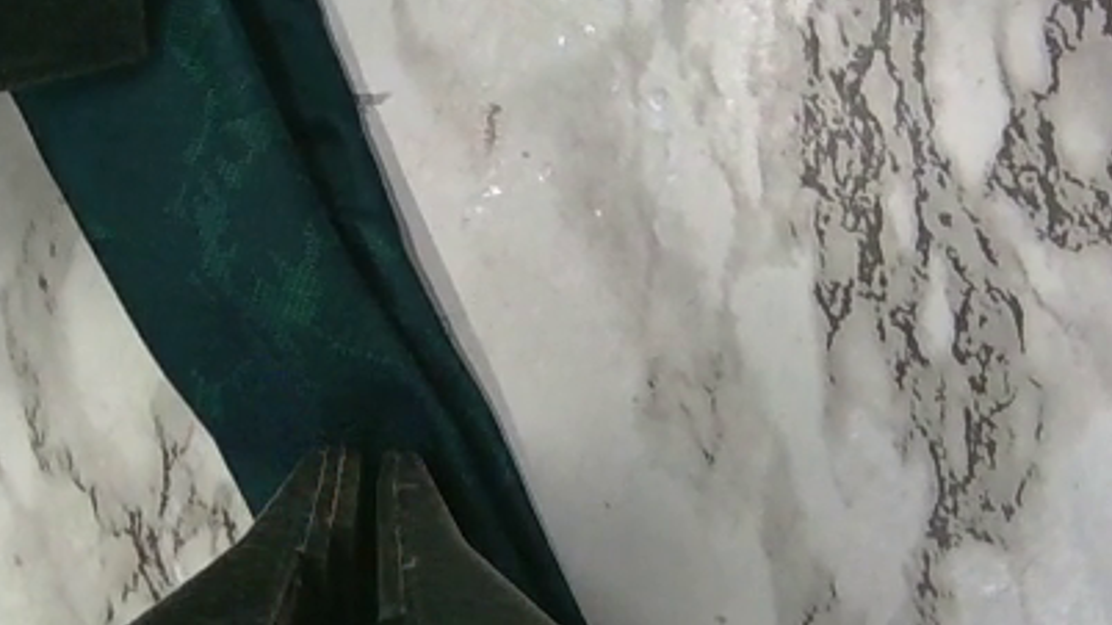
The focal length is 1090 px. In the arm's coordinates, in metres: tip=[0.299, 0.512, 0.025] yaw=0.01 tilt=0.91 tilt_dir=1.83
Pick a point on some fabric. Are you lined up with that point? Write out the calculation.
Fabric: at (217, 172)
Spot straight below the gripper: (387, 469)
Gap right in the picture ≈ -0.021 m
Gap up in the picture ≈ 0.042 m
Picture right, in the arm's axes = (cos(yaw), sin(yaw)) = (cos(0.01), sin(0.01)) = (1.000, 0.010)
Picture up, in the arm's axes = (-sin(yaw), cos(yaw)) = (-0.010, 1.000)
Move = gap right · picture right + gap up · picture up = -0.021 · (1.000, 0.010) + 0.042 · (-0.010, 1.000) = (-0.021, 0.042) m
Target = tip + move = (0.299, 0.512) + (-0.021, 0.042) = (0.278, 0.554) m
Length of the move = √((-0.021)² + 0.042²) = 0.047 m
Lined up (within 0.02 m)? 0.047 ≥ 0.02, so no
